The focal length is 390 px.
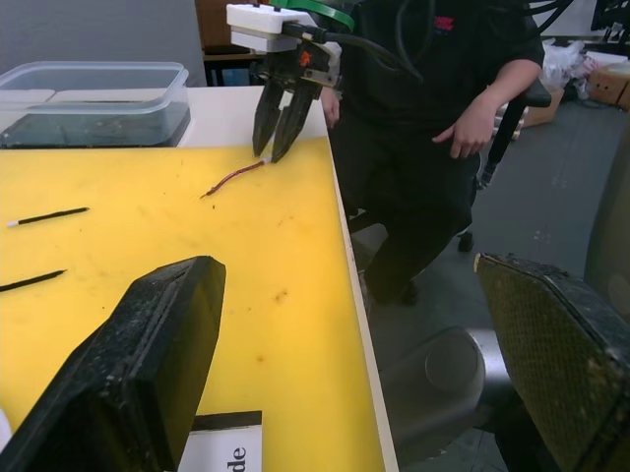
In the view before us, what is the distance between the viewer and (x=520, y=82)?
0.858 meters

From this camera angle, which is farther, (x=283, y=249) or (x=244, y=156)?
(x=244, y=156)

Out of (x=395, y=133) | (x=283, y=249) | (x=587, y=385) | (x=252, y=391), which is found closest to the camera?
(x=587, y=385)

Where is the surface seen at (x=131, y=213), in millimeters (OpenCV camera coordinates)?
(-144, -20, 299)

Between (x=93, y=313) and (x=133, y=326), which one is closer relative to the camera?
(x=133, y=326)

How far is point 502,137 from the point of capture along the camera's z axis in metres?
0.948

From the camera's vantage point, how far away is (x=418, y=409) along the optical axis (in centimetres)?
36.8

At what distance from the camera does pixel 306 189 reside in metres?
0.328

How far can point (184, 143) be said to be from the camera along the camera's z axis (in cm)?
43.3

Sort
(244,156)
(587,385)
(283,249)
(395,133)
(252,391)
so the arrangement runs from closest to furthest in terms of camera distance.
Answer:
1. (587,385)
2. (252,391)
3. (283,249)
4. (244,156)
5. (395,133)

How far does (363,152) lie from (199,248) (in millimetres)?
698

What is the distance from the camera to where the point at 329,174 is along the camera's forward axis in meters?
0.343

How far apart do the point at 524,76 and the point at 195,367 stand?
39.50 inches

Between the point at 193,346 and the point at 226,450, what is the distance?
0.120m

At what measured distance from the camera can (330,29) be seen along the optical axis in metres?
0.335

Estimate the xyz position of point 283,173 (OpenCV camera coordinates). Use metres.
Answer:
(-0.030, -0.059, 0.345)

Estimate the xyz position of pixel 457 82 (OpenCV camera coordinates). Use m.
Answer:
(0.321, -0.360, 0.874)

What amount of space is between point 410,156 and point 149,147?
641 millimetres

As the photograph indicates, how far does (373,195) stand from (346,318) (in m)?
0.720

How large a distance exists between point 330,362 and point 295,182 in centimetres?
17.4

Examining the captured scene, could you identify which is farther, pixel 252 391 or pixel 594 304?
pixel 252 391

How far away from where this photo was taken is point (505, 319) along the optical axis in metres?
0.086

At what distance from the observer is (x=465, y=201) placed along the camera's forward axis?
902mm
